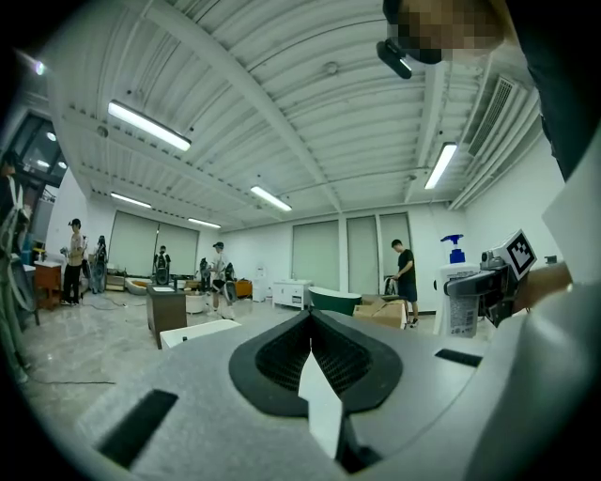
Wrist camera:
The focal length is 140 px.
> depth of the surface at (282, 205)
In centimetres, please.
~305 centimetres.
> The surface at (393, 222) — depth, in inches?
~130 inches.
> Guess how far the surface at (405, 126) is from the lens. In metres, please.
~1.30 metres.
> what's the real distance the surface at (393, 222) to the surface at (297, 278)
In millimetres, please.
~3139 millimetres.
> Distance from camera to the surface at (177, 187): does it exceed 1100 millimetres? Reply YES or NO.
YES.
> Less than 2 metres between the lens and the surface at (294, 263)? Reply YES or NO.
NO.
